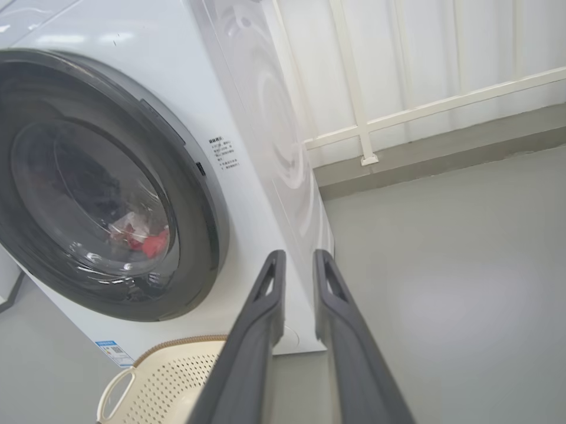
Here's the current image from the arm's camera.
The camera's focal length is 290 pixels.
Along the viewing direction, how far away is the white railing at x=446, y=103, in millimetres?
1189 mm
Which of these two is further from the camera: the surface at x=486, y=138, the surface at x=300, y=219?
The surface at x=486, y=138
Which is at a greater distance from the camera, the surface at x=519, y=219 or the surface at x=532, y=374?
The surface at x=519, y=219
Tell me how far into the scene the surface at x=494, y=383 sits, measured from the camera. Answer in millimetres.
449 mm
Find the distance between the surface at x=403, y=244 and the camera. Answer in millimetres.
867 mm
